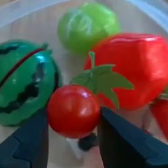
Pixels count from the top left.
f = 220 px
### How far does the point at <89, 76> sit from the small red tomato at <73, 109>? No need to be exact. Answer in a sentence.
It comes to 47 mm.

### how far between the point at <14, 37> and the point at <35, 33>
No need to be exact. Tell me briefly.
Best guess: 22 mm.

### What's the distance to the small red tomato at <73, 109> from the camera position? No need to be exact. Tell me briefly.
Looks like 93 mm.

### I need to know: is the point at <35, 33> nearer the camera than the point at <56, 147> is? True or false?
False.

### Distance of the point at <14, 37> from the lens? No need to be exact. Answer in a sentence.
The point at <14, 37> sits about 216 mm away.

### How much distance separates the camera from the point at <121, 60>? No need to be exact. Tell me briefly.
Roughly 148 mm.

